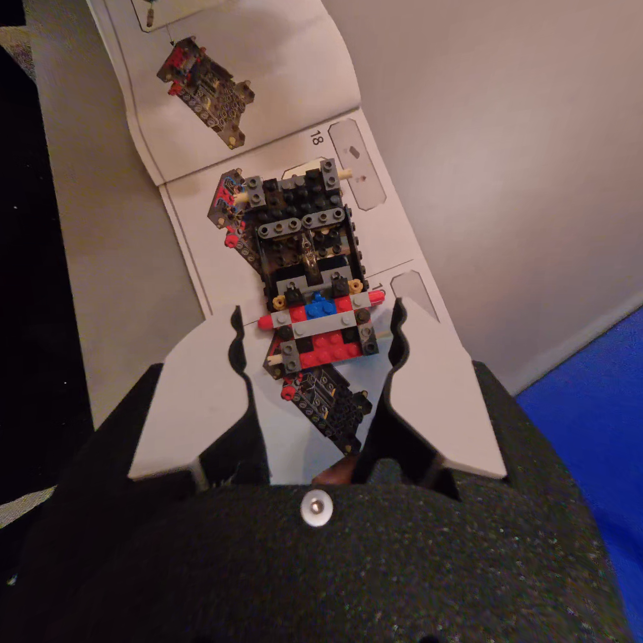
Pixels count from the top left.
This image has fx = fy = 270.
Along the optical axis, the spot at (206,312) is offset behind the spot at (114,432) by 8.8 cm.
Along the optical axis, the spot at (553,436) is offset behind the spot at (587,481) by 2.4 cm.
Along the optical axis, the spot at (356,307) is offset behind the spot at (631,480) by 7.1 cm.
The depth of the spot at (163,275) is 15.8 cm.
Taking depth into account, the spot at (114,432) and the spot at (163,275) are 11.3 cm apart.
